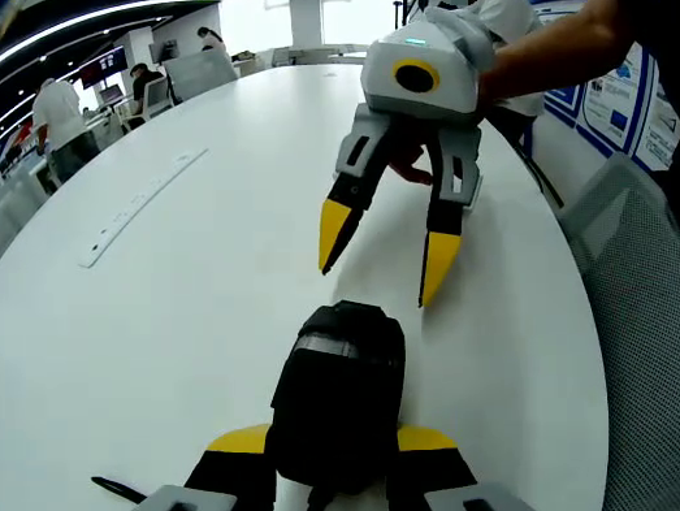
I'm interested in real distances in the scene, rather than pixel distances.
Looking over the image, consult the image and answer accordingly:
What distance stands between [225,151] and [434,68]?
1.300 feet

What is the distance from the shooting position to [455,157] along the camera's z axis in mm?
173

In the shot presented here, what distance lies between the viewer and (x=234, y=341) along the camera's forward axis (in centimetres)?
18.4

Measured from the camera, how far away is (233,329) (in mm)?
191

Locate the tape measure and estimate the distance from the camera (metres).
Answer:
[337, 397], 0.079 metres

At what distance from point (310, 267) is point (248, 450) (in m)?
0.17

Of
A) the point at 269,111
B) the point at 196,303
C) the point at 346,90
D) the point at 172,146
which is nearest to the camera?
the point at 196,303

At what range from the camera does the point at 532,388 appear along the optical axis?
0.15 meters

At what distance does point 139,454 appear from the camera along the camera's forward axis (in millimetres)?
115

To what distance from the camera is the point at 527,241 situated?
0.859 feet

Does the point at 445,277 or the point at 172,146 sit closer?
the point at 445,277

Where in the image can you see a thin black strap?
(112, 488)

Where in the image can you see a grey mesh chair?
[658,351]

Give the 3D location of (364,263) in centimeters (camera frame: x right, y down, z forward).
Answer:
(2.1, 0.7, 23.6)

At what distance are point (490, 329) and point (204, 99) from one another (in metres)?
1.17

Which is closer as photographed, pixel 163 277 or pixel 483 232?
pixel 163 277

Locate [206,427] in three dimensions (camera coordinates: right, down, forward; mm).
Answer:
(-89, 108, 138)

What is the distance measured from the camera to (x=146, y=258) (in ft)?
0.82

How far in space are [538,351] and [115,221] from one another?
530 millimetres

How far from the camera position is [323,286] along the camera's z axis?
0.22m
